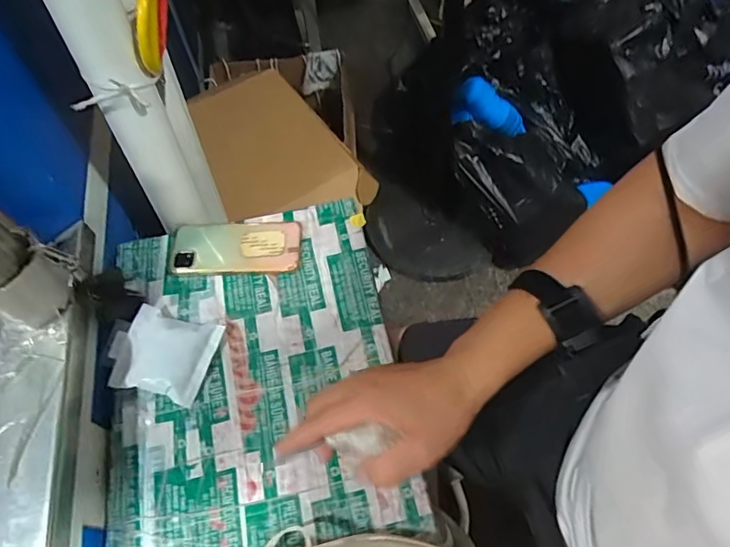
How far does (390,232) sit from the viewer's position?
4.730 feet

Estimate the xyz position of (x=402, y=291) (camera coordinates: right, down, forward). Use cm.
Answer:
(10.3, 4.9, 142.2)

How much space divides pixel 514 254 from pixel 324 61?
0.695 meters

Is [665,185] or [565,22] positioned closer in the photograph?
[665,185]

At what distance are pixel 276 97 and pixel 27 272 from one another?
74.8 centimetres

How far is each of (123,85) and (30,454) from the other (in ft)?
1.190

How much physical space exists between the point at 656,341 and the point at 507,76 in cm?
127.5

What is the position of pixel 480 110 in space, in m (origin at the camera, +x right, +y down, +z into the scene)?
(0.275, -0.388, 1.241)

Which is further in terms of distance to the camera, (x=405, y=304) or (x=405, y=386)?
(x=405, y=304)

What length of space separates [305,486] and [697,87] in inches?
51.60

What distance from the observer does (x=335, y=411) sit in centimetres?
41.9

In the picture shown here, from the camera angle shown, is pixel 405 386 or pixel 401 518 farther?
pixel 401 518

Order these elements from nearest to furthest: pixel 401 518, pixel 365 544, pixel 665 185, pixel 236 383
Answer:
pixel 665 185 → pixel 365 544 → pixel 401 518 → pixel 236 383

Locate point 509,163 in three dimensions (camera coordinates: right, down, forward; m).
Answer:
(0.347, -0.265, 1.253)

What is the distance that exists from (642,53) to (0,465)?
1.372 metres

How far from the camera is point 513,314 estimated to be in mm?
428

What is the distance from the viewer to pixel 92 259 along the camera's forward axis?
25.33 inches

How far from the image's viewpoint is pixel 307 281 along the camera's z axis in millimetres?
645

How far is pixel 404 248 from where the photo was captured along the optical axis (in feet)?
4.722

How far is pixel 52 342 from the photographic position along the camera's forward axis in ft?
1.732

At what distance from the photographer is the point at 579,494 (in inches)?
16.48

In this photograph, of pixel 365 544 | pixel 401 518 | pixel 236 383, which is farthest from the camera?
pixel 236 383

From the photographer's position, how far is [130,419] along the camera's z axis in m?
0.564
